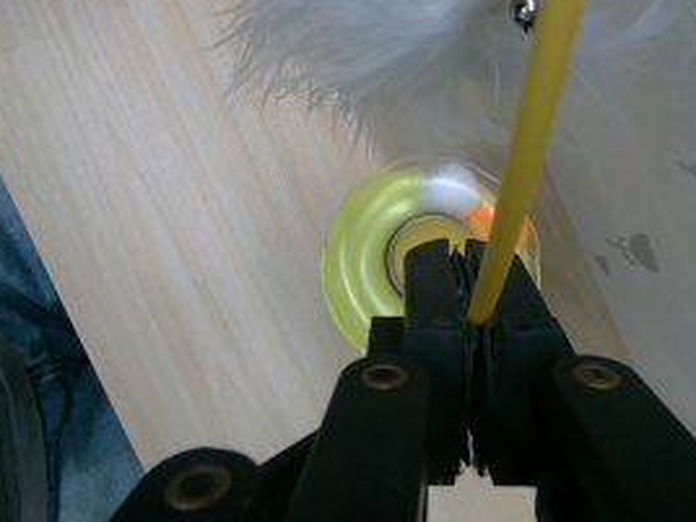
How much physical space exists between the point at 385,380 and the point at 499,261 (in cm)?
2.4

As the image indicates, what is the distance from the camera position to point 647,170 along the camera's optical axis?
0.640 feet

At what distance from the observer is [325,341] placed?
323 millimetres

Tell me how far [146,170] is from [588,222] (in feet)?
0.795

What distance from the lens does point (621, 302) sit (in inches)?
10.77

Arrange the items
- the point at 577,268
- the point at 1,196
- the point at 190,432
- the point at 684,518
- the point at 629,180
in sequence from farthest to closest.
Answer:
the point at 1,196
the point at 190,432
the point at 577,268
the point at 629,180
the point at 684,518

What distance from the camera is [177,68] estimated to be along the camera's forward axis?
327 millimetres

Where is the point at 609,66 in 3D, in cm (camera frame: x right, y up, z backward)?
(9.4, 7.0, -19.3)

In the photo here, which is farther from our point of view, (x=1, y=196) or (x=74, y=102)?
(x=1, y=196)

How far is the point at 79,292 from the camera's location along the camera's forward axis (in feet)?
1.093

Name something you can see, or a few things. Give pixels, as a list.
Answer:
- thin yellow stick (533, 107)
- grey feather tuft (377, 29)

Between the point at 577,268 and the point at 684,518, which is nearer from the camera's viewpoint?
the point at 684,518

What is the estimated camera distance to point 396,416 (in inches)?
2.64

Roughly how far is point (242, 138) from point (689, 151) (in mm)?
232

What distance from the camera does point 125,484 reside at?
13.92 inches

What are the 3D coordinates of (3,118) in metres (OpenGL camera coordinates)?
(-0.191, 0.080, -0.335)

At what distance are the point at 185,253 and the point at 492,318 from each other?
26.8 centimetres

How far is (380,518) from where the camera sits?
52mm
